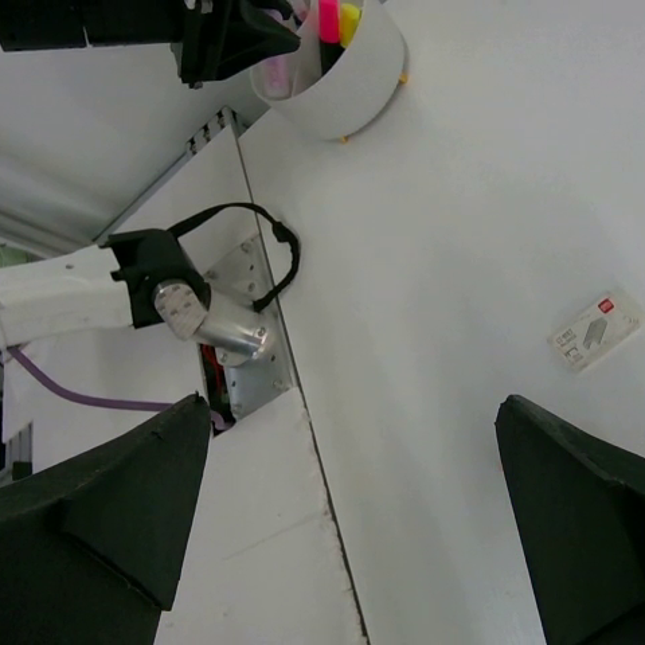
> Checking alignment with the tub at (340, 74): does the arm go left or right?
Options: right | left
left
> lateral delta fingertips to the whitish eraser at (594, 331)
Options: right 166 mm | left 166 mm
right 166 mm
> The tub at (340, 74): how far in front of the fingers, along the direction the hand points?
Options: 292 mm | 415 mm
415 mm
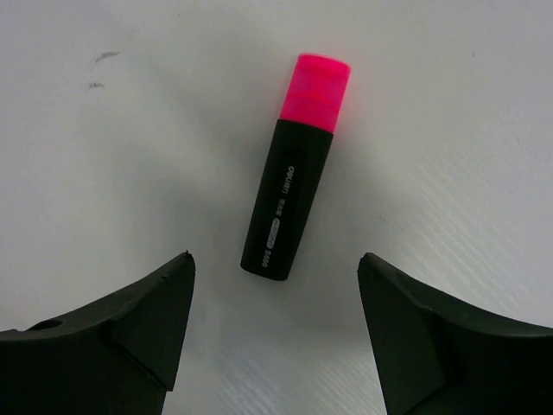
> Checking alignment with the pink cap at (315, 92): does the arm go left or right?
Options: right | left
right
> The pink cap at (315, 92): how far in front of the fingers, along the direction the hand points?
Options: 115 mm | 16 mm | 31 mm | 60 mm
60 mm
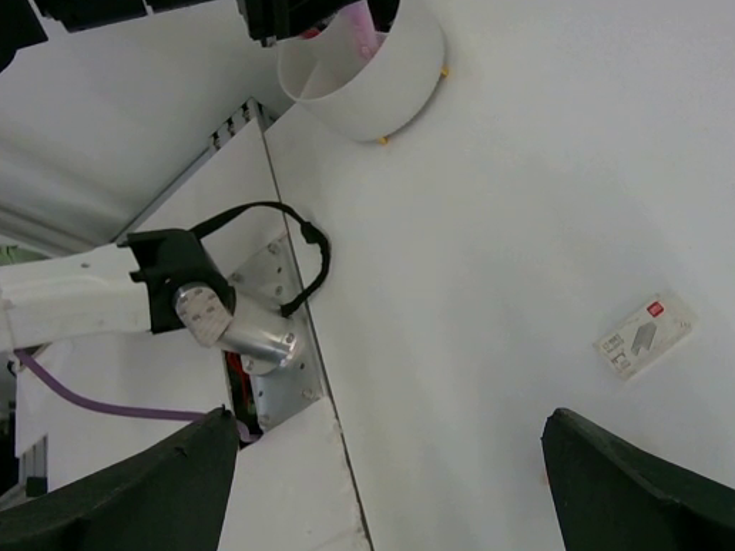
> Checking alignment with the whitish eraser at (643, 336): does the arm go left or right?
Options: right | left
right
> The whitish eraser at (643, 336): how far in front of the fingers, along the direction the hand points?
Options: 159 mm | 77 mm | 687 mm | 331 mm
159 mm
